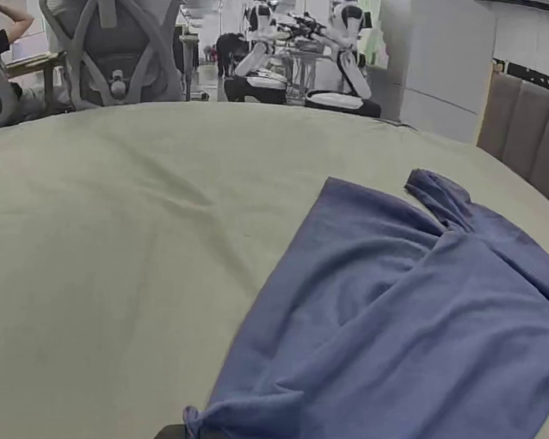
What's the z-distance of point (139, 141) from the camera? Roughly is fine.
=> approximately 53cm
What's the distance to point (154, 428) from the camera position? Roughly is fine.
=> approximately 12cm
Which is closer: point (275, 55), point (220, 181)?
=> point (220, 181)
